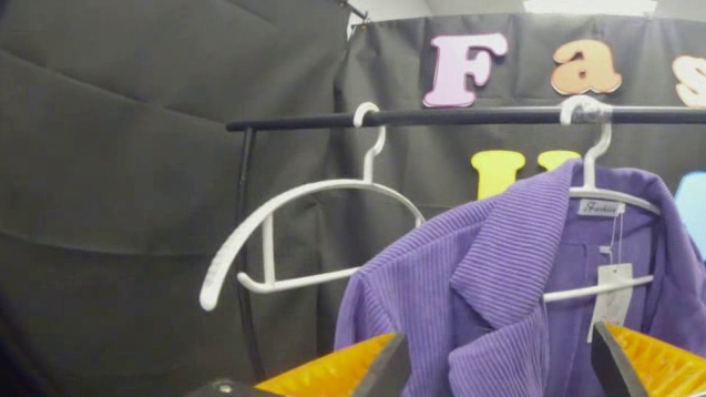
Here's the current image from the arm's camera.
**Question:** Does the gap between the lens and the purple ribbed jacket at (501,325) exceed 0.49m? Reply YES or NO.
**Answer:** NO.

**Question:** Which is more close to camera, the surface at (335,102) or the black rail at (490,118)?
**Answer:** The black rail at (490,118).

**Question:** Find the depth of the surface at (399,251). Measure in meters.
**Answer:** Somewhere near 0.226m.

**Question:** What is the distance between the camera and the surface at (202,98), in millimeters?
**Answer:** 883mm or so.

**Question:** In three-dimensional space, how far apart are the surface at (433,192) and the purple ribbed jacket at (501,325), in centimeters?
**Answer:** Roughly 88.6cm.

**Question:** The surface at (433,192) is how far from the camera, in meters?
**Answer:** It's 1.061m away.

